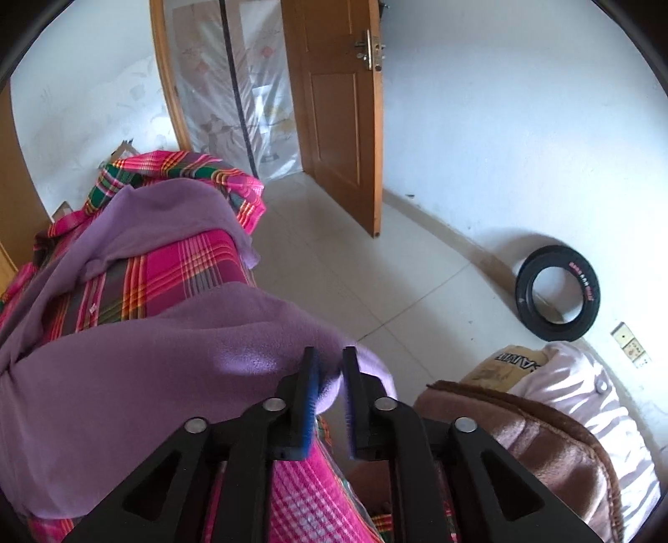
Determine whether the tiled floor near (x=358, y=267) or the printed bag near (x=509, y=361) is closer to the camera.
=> printed bag
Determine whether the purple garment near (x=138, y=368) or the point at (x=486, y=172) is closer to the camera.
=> purple garment near (x=138, y=368)
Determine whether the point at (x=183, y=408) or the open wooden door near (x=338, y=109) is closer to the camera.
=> point at (x=183, y=408)
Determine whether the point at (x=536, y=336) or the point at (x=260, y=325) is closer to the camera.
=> point at (x=260, y=325)
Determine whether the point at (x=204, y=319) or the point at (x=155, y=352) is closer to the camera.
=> point at (x=155, y=352)
